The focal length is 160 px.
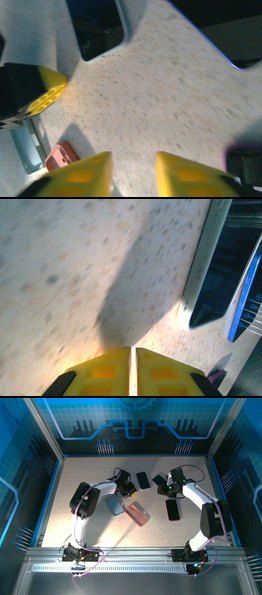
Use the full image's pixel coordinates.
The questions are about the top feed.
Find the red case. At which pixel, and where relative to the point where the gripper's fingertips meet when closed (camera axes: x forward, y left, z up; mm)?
(61, 157), offset (169, 117, -59)

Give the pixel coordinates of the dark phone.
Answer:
(98, 29)

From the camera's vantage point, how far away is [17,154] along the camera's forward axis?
345 millimetres

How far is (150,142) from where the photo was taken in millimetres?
183

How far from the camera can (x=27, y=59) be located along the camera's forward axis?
0.282 metres

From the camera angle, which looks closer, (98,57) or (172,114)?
(172,114)

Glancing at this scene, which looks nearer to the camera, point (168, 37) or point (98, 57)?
point (168, 37)

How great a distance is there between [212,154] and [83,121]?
169 mm

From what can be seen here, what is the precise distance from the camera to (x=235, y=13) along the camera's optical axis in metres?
0.124

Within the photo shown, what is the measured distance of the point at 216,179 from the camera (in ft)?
0.199

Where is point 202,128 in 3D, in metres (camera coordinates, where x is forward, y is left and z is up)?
(0.154, -0.068, -0.027)

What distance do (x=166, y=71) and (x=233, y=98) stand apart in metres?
0.065

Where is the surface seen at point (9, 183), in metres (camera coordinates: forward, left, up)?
(0.380, 0.293, -0.199)

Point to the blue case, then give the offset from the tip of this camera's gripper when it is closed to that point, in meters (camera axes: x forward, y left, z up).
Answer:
[26, 151], offset (0.226, 0.212, -0.069)

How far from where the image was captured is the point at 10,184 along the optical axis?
14.86 inches

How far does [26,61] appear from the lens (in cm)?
28.4

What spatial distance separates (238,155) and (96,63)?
0.589 feet

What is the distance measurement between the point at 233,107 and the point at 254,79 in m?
0.028

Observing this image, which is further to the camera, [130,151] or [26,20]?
[26,20]

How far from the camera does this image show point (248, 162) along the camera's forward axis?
0.129 metres
